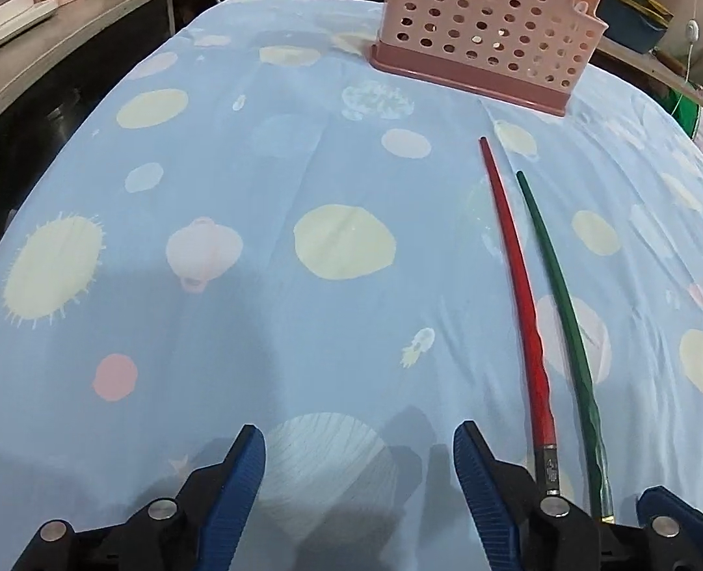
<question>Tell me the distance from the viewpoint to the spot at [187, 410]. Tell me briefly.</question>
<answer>Close to 12.8 cm.</answer>
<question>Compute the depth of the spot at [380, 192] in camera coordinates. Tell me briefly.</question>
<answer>Depth: 20.1 cm.</answer>
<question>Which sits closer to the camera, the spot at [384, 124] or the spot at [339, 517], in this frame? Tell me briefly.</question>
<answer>I'd say the spot at [339, 517].</answer>
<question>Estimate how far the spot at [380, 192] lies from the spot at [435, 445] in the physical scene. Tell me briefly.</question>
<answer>12.6 cm</answer>
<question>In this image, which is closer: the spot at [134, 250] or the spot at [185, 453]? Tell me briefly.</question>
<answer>I'd say the spot at [185, 453].</answer>
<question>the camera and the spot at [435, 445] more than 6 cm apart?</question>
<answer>Yes</answer>
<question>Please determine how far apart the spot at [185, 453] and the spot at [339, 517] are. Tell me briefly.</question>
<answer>5.6 cm or so.</answer>
